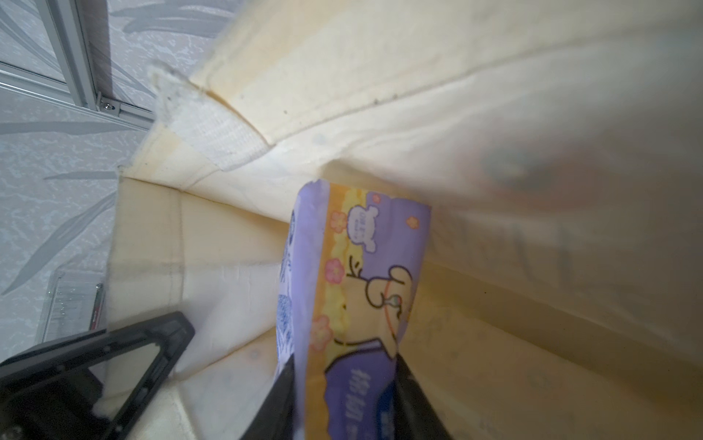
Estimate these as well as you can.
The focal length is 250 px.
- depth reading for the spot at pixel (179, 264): 5.8 in
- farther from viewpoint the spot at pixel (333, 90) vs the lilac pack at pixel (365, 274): The lilac pack at pixel (365, 274)
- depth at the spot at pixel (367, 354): 2.8 in
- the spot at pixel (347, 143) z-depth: 2.9 in
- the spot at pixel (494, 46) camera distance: 1.5 in
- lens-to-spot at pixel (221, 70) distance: 2.4 in
